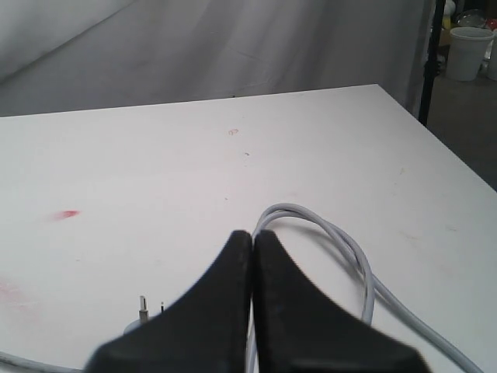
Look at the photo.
Judging from the image, the white bucket at pixel (x=467, y=53) is about 1.1 ft long.
